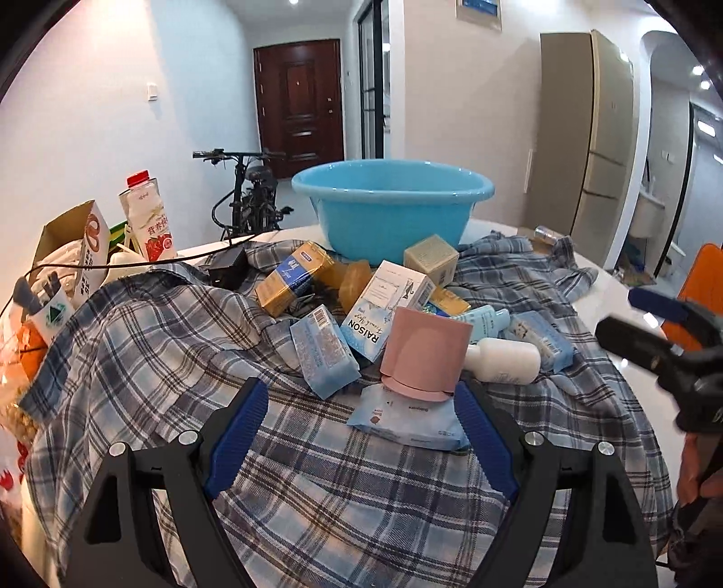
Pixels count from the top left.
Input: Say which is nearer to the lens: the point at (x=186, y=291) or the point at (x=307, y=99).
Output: The point at (x=186, y=291).
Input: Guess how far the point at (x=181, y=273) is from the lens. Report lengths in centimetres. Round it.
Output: About 29 cm.
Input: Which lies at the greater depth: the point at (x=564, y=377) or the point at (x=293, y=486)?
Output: The point at (x=564, y=377).
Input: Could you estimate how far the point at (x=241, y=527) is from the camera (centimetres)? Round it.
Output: About 13 cm.
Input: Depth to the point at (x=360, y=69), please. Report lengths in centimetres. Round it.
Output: About 216 cm.
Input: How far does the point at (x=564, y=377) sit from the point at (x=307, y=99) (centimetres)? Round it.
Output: About 412 cm.
